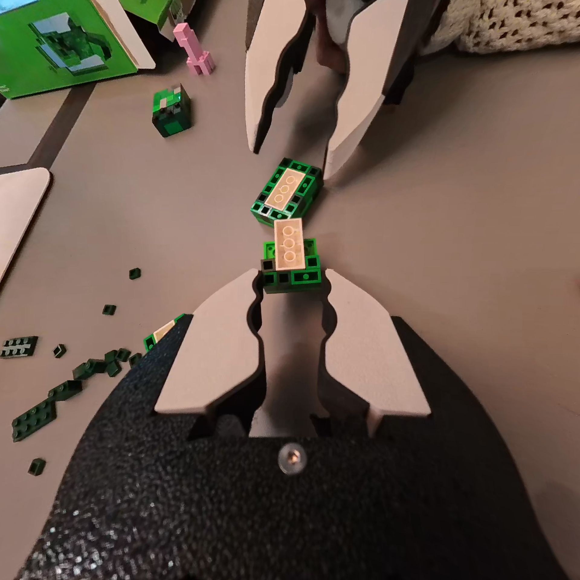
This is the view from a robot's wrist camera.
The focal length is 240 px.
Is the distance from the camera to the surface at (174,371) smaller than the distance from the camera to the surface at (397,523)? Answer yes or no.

No.

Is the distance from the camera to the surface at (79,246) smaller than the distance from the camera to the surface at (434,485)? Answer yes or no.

No.

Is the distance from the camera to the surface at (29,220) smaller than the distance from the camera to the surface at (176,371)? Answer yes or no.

No.

